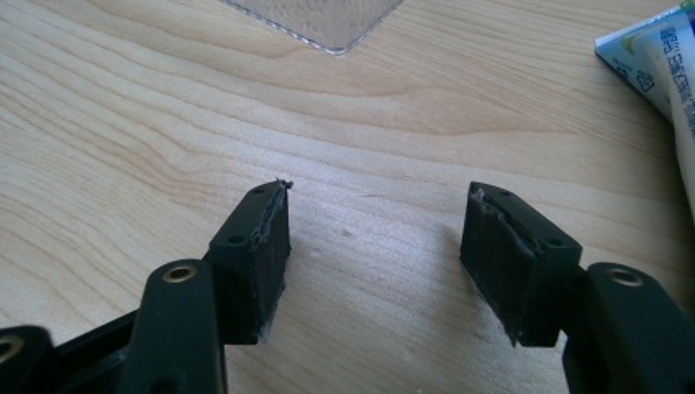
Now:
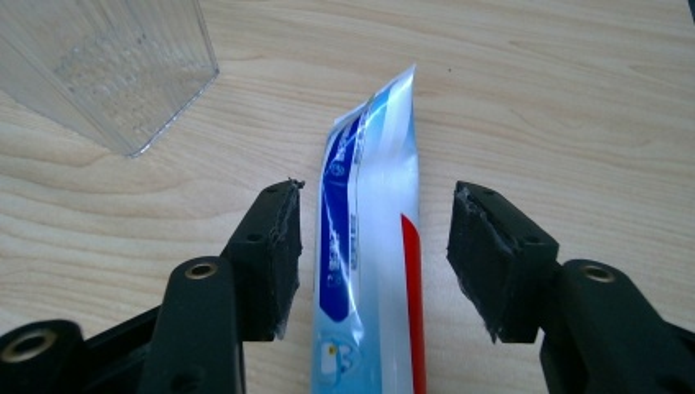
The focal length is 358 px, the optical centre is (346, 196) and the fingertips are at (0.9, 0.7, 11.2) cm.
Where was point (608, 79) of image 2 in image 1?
out of view
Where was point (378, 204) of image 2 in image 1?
out of view
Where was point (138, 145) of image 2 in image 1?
[342, 41]
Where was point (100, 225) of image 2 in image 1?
[310, 127]
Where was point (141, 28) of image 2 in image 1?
out of view
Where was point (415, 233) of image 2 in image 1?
out of view
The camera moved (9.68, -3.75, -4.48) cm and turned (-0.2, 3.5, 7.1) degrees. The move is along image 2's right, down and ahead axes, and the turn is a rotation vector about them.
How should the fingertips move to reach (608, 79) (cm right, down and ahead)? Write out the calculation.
Same point in image 1: out of view, so can't triangulate
Estimated depth ≈ 22.1 cm
Right of the camera ≈ 16.4 cm
Down from the camera ≈ -7.3 cm
From the fingertips = (right, down, depth) - fingertips = (16.4, -7.3, 22.1) - (0.9, 0.7, 11.2) = (15.5, -8.0, 10.9) cm
Would the fingertips close on that exact spot? no
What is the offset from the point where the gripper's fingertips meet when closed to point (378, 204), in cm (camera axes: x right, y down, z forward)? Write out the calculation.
Same point in image 1: out of view, so can't triangulate
Estimated depth ≈ 14.5 cm
Right of the camera = (x - centre x) × depth / focal length = (378 - 346) × 14.5 / 358 = 1.3 cm
Down from the camera = (y - centre y) × depth / focal length = (204 - 196) × 14.5 / 358 = 0.3 cm
From the fingertips = (right, down, depth) - fingertips = (1.3, 0.3, 14.5) - (0.9, 0.7, 11.2) = (0.4, -0.4, 3.3) cm
Would the fingertips close on that exact spot? no
